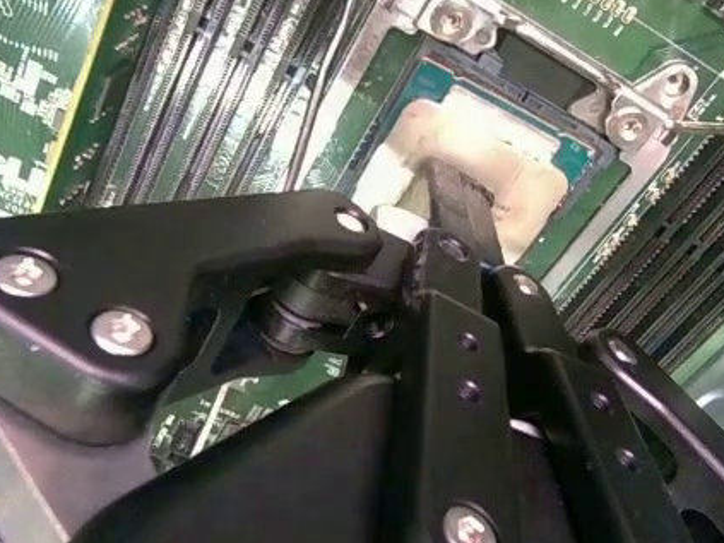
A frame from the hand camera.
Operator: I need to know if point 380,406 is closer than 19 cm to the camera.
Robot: Yes.
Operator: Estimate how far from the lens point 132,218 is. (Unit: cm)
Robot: 9.0 cm.
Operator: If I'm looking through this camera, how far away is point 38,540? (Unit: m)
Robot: 0.064 m.
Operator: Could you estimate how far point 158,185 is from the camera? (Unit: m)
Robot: 0.167 m.
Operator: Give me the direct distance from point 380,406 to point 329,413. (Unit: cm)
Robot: 0.8 cm.
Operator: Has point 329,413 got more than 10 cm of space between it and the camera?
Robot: No.
